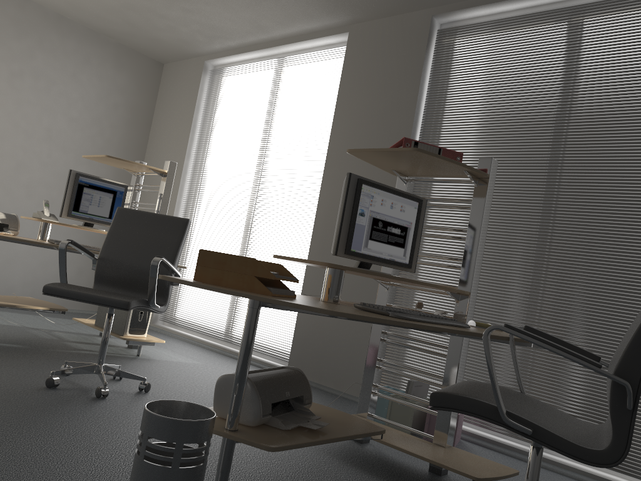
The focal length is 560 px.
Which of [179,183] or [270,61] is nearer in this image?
[270,61]

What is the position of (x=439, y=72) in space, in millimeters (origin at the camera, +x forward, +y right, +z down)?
(4139, 889, -1249)

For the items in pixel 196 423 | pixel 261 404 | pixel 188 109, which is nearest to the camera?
pixel 196 423

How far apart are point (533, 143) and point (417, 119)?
915 mm

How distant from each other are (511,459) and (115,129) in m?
5.15

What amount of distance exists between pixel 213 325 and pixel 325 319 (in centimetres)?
145

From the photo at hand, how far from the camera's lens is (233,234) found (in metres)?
5.51

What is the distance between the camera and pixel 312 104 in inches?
196

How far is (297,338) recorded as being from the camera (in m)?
4.50

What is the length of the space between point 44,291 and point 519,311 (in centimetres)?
275

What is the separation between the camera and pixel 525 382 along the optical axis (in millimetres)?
3364

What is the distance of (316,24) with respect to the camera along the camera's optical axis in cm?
482

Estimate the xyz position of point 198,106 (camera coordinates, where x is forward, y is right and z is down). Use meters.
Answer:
(6.02, -1.33, -1.46)

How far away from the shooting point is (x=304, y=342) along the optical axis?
445 centimetres

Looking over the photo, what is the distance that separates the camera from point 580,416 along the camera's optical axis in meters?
3.14

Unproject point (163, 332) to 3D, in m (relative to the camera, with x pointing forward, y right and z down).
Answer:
(5.63, -1.60, 0.94)

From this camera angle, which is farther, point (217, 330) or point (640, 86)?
point (217, 330)

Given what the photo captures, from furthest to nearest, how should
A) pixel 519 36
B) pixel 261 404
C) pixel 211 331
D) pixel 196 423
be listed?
pixel 211 331 → pixel 519 36 → pixel 261 404 → pixel 196 423

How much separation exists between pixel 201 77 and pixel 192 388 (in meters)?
3.72

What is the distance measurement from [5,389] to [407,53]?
137 inches

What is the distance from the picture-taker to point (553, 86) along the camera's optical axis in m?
3.57

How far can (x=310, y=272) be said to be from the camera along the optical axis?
14.9 ft
